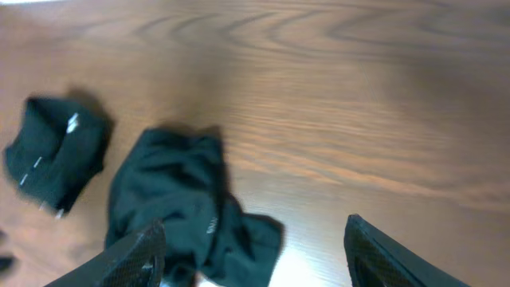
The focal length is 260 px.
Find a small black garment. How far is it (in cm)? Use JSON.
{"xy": [224, 242], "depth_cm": 38.9}
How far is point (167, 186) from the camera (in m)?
0.396
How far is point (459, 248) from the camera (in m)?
0.326
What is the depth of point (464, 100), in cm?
35.5
